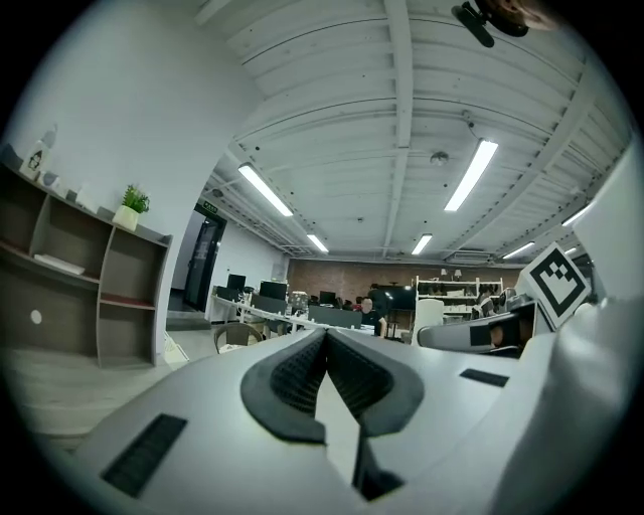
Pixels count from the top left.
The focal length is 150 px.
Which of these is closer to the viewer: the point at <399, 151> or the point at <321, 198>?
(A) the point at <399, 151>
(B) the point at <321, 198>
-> (A) the point at <399, 151>
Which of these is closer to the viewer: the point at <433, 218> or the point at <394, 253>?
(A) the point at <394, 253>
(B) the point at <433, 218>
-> (B) the point at <433, 218>
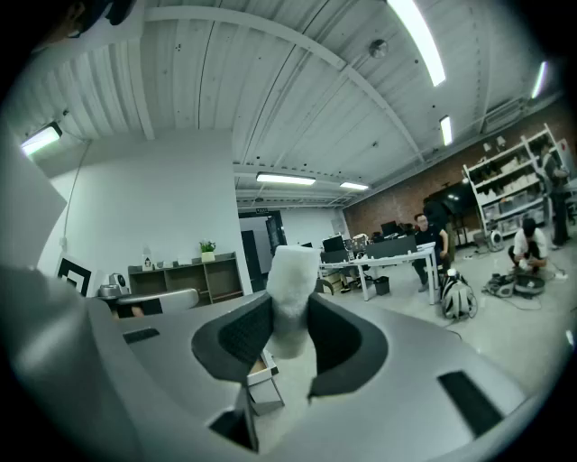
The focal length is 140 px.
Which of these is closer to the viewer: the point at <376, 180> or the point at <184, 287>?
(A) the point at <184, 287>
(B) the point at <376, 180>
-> (A) the point at <184, 287>
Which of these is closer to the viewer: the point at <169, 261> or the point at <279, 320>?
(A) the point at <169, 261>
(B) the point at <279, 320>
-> (B) the point at <279, 320>
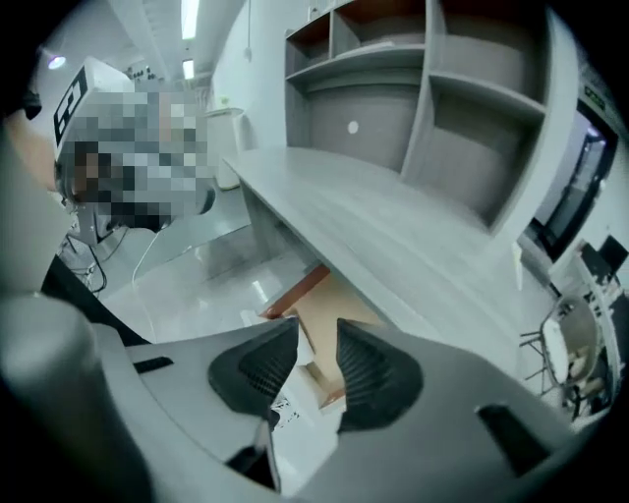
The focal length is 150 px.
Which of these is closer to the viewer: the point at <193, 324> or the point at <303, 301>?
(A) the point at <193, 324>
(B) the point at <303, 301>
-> (B) the point at <303, 301>
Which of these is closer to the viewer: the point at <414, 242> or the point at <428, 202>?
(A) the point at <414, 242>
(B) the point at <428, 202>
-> (A) the point at <414, 242>
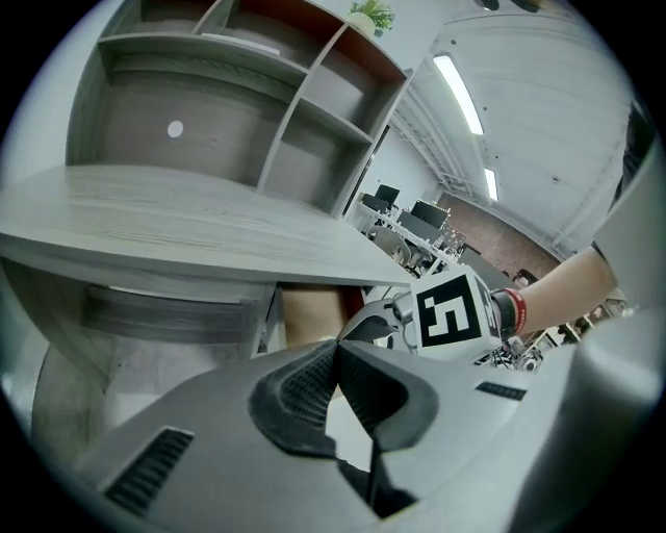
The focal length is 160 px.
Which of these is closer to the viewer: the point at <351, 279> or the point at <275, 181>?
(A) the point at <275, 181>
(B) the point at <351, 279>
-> (B) the point at <351, 279>
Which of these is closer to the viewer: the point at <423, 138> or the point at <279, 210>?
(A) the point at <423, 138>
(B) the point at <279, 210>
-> (B) the point at <279, 210>
